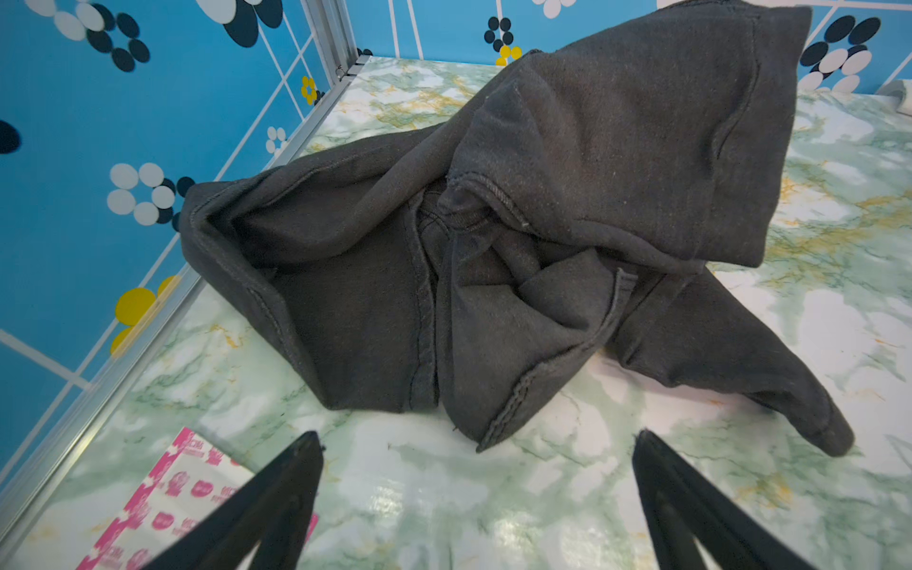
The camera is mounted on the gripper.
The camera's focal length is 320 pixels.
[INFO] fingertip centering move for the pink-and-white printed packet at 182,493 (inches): left by 6 and down by 3
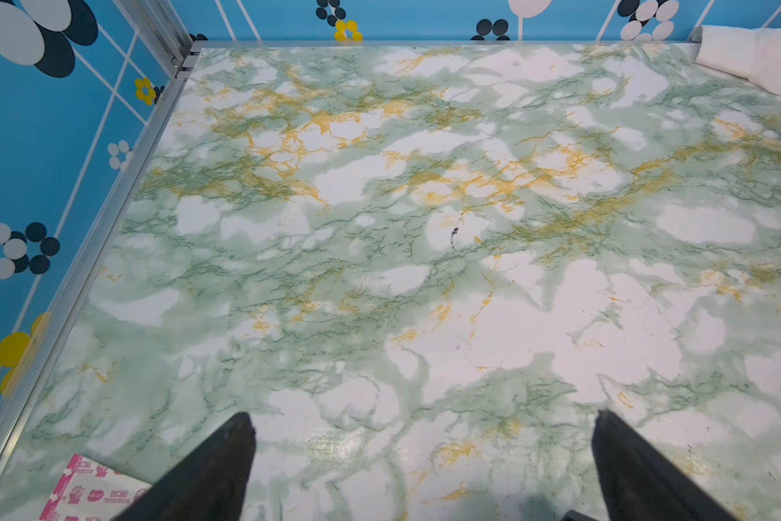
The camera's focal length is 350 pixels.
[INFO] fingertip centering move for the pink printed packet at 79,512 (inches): left by 9 and down by 7
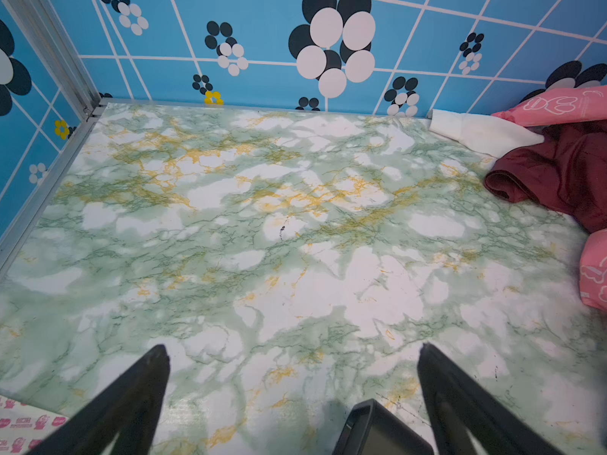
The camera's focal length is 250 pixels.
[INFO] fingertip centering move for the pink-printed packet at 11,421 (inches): left by 9 and down by 6
